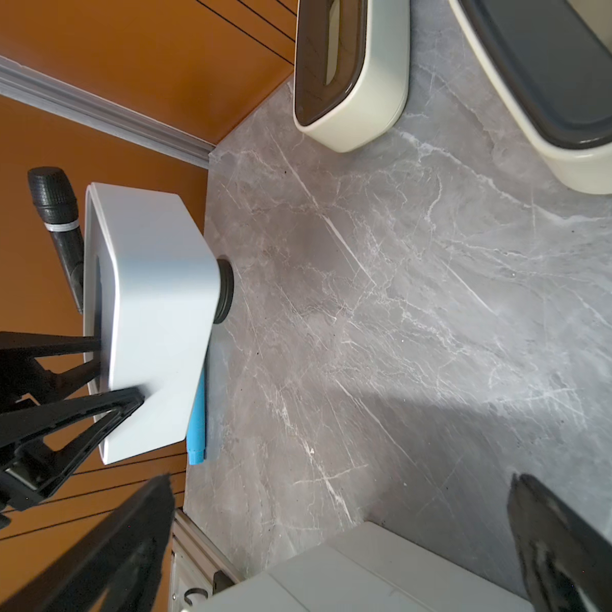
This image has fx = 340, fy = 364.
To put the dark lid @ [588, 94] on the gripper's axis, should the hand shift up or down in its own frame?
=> Shift up.
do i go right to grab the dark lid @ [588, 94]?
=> yes
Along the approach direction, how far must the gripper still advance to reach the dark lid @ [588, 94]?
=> The dark lid @ [588, 94]: 14.4cm.
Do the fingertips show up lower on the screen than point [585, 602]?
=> No.
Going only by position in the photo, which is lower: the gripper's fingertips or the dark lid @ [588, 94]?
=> The gripper's fingertips are lower in the photo.
